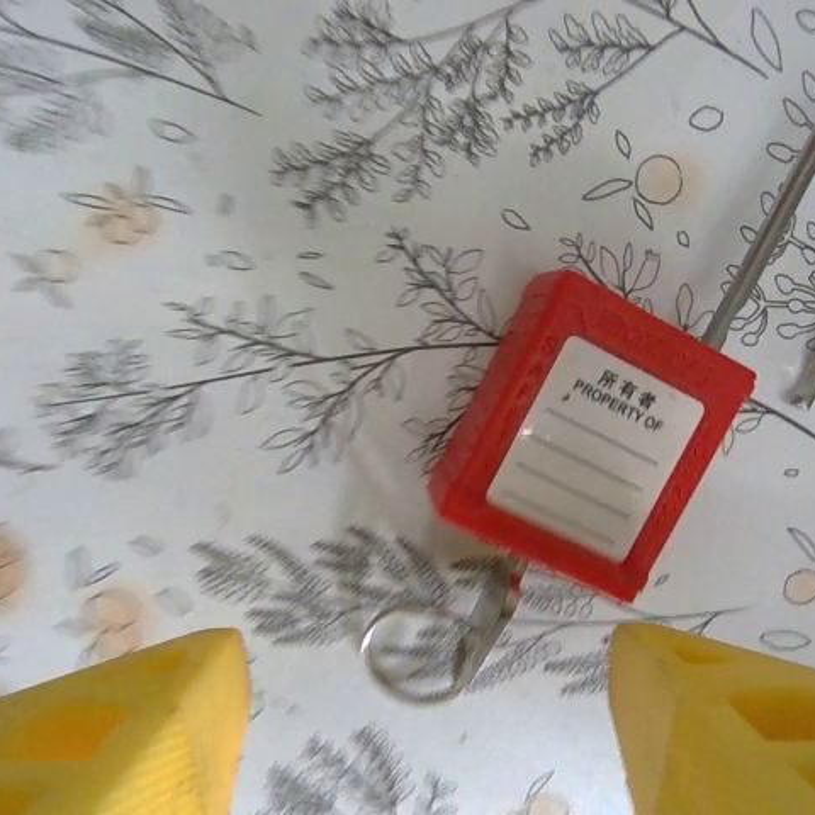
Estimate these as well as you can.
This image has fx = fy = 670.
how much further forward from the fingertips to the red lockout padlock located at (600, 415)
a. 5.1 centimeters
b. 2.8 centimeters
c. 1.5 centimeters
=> b. 2.8 centimeters
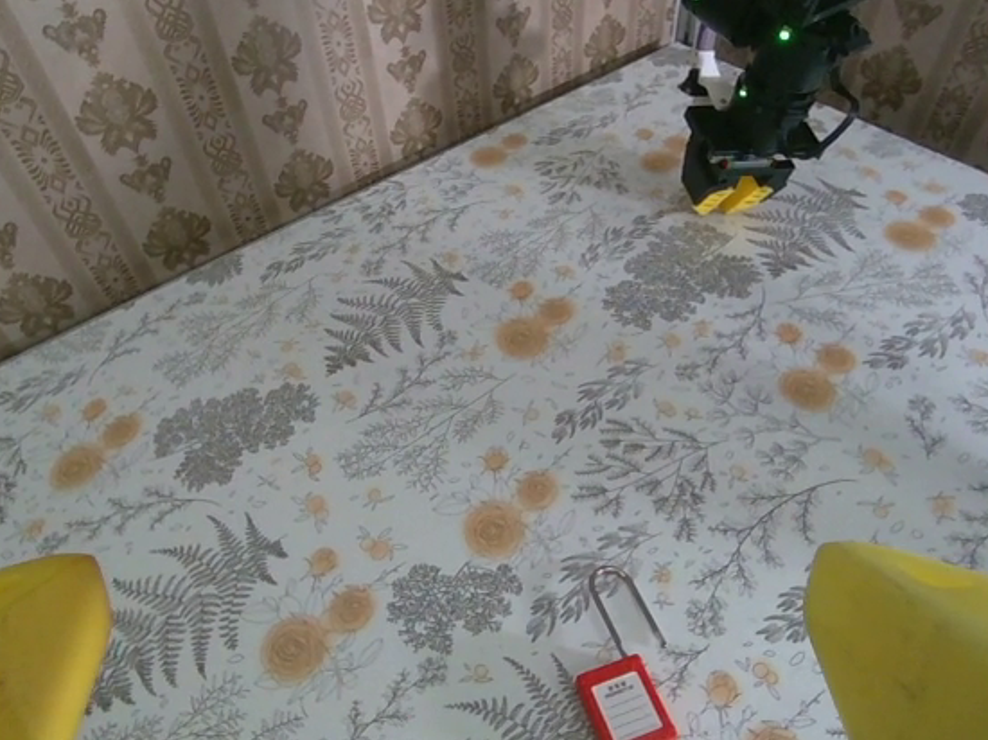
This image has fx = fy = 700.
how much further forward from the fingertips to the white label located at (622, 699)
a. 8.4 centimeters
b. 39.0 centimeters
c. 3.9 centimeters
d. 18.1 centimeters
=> d. 18.1 centimeters
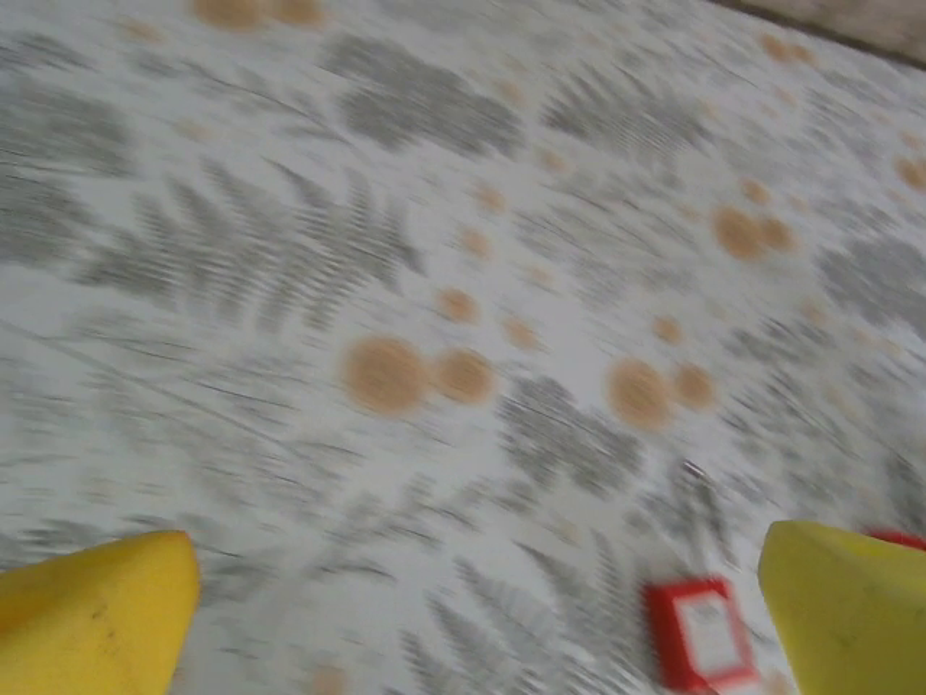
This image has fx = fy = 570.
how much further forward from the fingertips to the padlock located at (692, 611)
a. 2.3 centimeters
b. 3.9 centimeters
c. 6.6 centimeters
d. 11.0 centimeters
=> d. 11.0 centimeters
